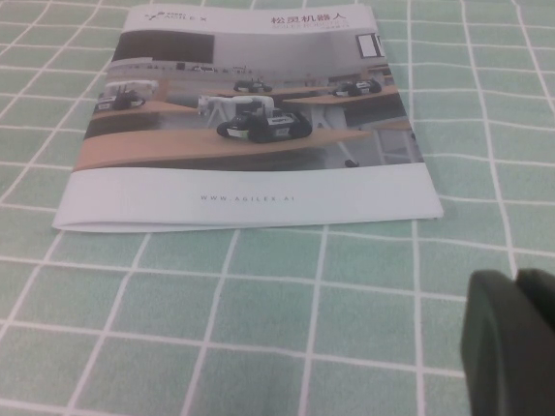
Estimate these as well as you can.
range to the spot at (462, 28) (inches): 18.9
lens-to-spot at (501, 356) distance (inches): 2.6
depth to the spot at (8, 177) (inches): 13.9
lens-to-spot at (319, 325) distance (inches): 10.4
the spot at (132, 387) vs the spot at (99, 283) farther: spot at (99, 283)
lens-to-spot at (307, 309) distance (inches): 10.6
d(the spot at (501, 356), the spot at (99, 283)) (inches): 9.8
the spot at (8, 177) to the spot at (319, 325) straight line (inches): 8.4
